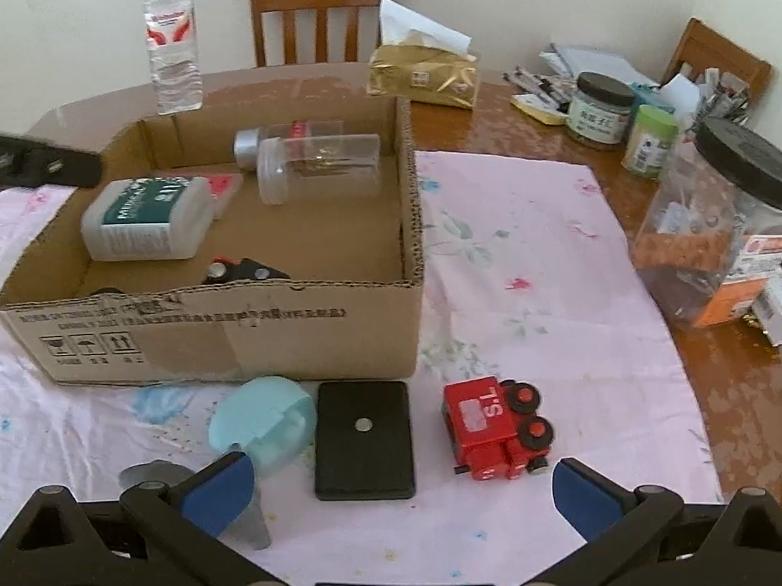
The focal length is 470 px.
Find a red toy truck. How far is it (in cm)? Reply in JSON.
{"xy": [498, 434], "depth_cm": 22.0}
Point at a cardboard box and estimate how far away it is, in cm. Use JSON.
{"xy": [345, 319], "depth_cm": 21.6}
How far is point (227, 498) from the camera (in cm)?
11.1
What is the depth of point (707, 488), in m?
0.231
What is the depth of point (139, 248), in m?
0.269
